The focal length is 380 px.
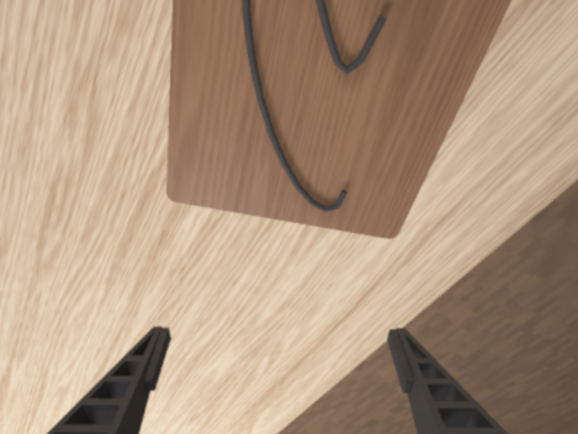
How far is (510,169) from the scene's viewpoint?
334mm

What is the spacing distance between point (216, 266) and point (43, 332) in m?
0.249

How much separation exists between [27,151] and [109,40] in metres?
0.127

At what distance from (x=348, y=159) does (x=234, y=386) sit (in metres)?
0.368

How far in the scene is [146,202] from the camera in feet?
1.144

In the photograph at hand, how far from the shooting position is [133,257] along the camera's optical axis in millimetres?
386

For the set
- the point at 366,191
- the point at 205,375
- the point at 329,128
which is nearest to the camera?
the point at 329,128

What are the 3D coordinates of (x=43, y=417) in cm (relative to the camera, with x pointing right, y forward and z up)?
(-37.9, 56.6, -30.9)

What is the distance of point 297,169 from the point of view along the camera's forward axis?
33.1cm

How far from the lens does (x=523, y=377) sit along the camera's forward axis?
1.840 meters

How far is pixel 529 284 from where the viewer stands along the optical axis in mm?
1484

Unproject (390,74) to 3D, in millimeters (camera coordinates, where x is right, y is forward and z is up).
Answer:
(76, 287, 107)

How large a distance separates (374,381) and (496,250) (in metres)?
0.894

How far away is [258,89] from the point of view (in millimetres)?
286

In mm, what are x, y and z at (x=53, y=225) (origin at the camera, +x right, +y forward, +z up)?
(-230, 362, -8)

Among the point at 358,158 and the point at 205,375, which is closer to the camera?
the point at 358,158

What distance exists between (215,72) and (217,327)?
29.4cm

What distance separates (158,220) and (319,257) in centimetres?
16.5

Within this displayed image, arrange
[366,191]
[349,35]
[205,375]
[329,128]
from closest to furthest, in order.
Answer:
1. [349,35]
2. [329,128]
3. [366,191]
4. [205,375]

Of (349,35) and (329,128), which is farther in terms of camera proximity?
(329,128)

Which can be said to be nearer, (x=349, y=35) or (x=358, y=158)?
(x=349, y=35)

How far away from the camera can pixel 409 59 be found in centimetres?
28.1

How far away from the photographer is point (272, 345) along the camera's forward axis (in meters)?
0.470
